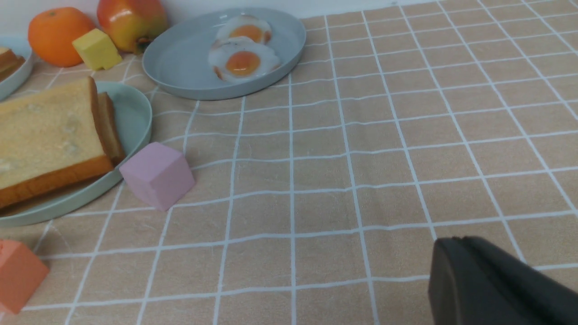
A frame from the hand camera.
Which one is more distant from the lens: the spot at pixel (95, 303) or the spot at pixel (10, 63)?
The spot at pixel (10, 63)
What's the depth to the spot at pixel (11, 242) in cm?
27.0 cm
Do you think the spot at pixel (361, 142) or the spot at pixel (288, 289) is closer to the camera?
The spot at pixel (288, 289)
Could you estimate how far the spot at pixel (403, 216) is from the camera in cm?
29.3 cm
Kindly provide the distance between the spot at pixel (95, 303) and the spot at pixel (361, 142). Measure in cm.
23.4 cm
